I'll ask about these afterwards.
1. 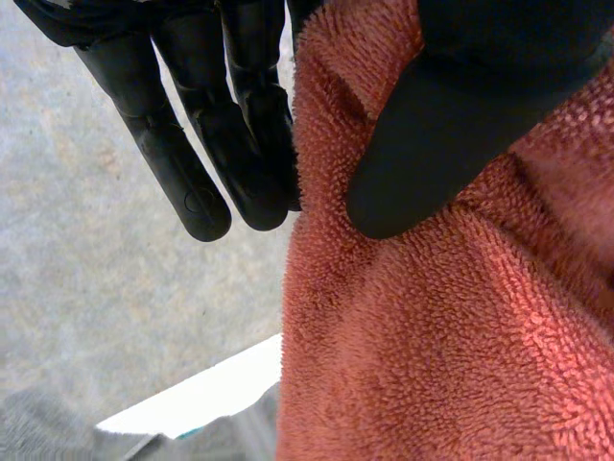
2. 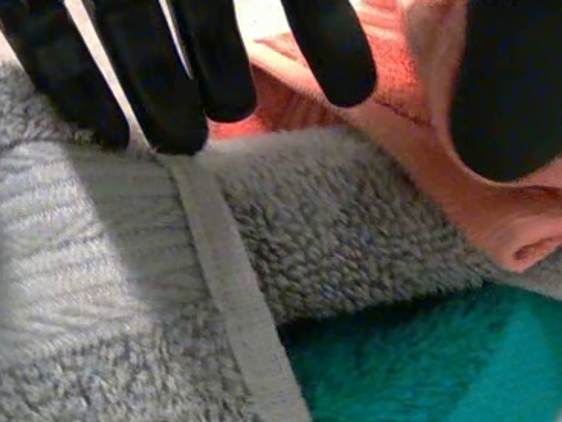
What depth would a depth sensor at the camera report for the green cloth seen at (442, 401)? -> About 11.0 cm.
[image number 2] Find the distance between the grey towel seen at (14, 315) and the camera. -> About 10.2 cm.
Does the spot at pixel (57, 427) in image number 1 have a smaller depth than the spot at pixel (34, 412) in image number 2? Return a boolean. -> False
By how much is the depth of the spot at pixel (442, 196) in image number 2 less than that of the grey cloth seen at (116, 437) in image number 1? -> 27.6 cm.
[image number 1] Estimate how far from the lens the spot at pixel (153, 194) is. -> About 64.4 cm.
